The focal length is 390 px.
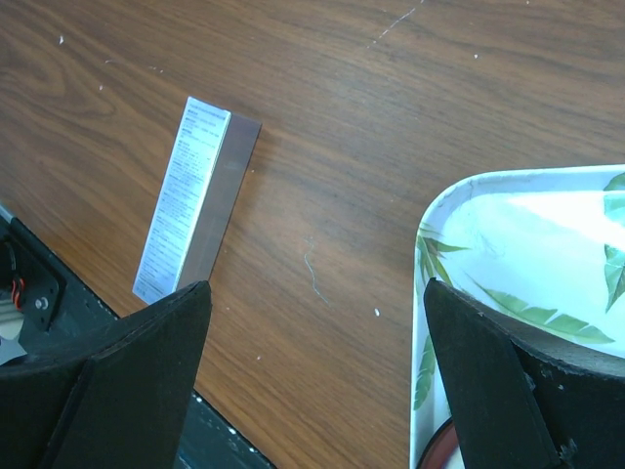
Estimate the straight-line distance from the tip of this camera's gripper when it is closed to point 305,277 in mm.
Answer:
142

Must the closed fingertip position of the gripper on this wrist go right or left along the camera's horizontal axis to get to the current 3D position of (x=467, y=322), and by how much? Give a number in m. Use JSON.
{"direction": "right", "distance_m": 0.042}

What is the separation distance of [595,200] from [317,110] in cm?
18.3

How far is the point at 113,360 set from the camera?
8.0cm

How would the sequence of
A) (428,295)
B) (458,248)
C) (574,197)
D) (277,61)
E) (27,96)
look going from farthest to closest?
(27,96), (277,61), (458,248), (574,197), (428,295)

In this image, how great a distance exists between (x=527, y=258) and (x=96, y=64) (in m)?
0.430

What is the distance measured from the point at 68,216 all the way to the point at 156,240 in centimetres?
18.6

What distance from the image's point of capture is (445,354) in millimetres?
123

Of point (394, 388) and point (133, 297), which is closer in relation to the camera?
point (394, 388)

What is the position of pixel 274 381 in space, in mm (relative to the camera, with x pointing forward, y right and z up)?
(308, -36, -113)

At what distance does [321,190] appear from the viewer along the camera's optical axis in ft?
0.922

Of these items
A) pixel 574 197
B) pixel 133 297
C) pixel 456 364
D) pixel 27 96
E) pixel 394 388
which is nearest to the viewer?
pixel 456 364

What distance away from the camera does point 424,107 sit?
0.808ft

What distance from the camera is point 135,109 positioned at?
0.364m

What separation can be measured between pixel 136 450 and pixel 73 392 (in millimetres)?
32

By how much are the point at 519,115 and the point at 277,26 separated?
18.7 cm

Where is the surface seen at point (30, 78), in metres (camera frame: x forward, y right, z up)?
(0.438, -0.334, 0.187)

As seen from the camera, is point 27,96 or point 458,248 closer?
point 458,248

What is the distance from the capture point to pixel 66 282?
1.382ft

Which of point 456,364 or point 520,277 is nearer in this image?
point 456,364

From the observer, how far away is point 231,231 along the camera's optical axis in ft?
1.049

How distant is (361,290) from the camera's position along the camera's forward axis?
271 millimetres

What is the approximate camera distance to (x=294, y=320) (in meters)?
0.297

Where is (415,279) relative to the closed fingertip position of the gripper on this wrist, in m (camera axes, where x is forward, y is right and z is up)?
(0.087, 0.060, -0.006)

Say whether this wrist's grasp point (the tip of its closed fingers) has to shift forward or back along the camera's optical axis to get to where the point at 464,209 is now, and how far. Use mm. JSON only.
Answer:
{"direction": "forward", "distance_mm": 85}

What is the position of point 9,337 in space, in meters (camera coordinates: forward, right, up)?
(0.463, -0.379, -0.118)

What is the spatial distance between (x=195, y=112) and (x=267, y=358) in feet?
0.647
